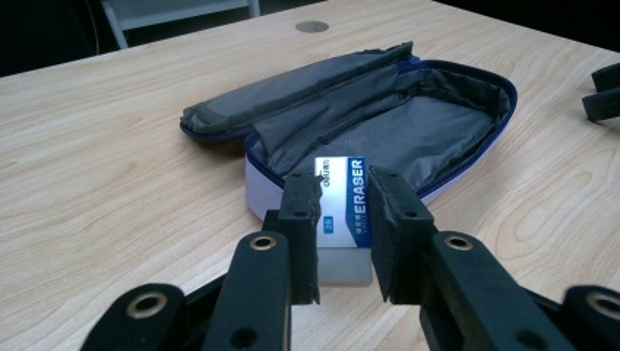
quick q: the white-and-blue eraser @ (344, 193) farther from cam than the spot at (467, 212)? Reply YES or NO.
NO
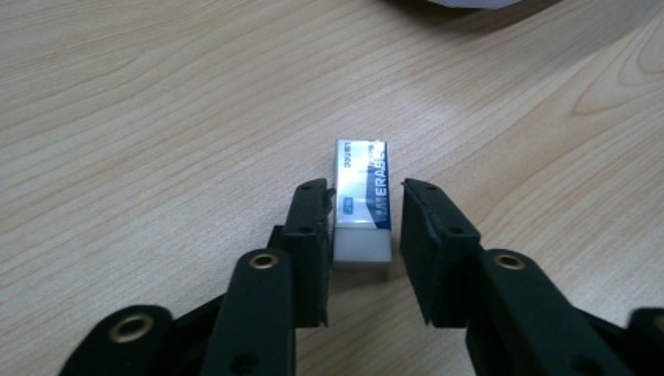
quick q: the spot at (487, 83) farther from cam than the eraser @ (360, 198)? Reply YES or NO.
YES
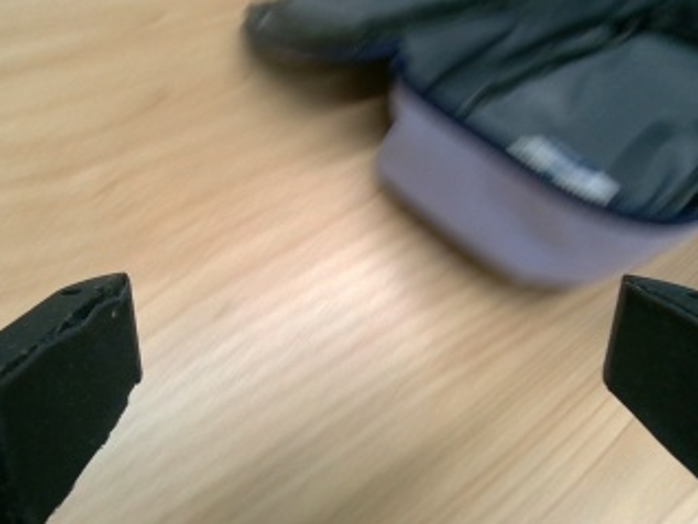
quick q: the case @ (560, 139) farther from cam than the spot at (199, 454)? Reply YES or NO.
YES
